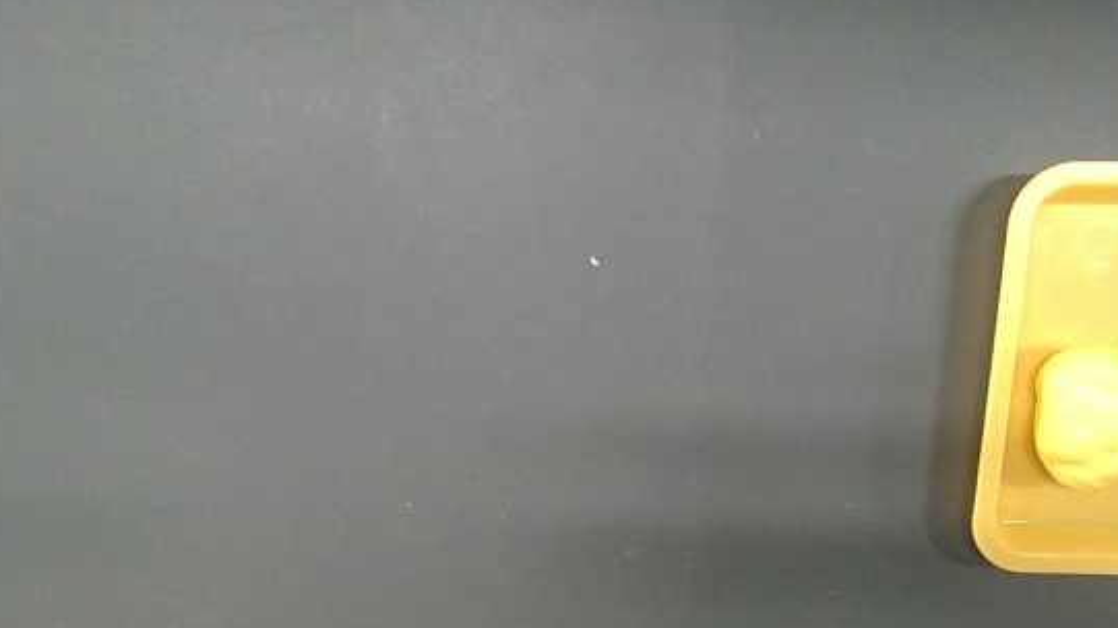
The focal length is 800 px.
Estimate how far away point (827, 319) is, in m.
0.526
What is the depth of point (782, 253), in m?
0.519
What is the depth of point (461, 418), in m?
0.551
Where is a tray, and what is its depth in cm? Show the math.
Pixel: (1106, 263)
Edges: (1090, 164), (1090, 571)
Apparent size = 571 - 164 = 407 px
Physical size ~ 26.2 cm
Distance from the camera = focal length * physical size / apparent size = 800 * 26.2 / 407 = 51.5 cm
